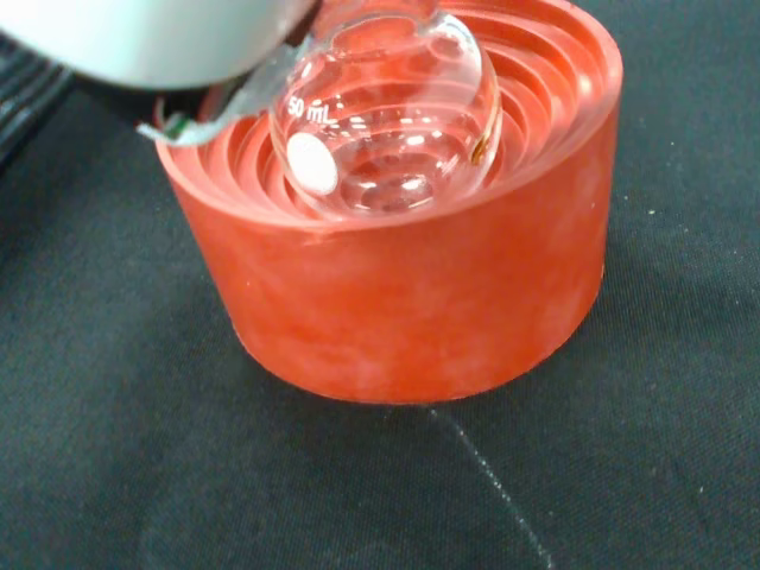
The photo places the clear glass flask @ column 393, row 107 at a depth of 14.1 centimeters.
